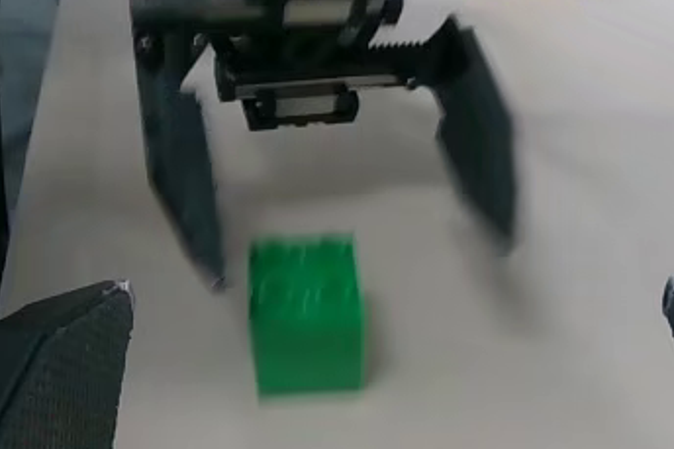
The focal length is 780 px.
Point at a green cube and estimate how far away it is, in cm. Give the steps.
Location: (304, 283)
Edge pixels: (302, 241), (311, 391)
Apparent size = √((311 - 302)² + (391 - 241)²) = 150 px
Actual size ≈ 4.3 cm
Distance from the camera = focal length × actual size / apparent size = 780 × 4.3 / 150 = 22.4 cm
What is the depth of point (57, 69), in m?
0.34
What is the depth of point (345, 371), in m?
0.21
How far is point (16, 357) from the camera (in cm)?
7.1
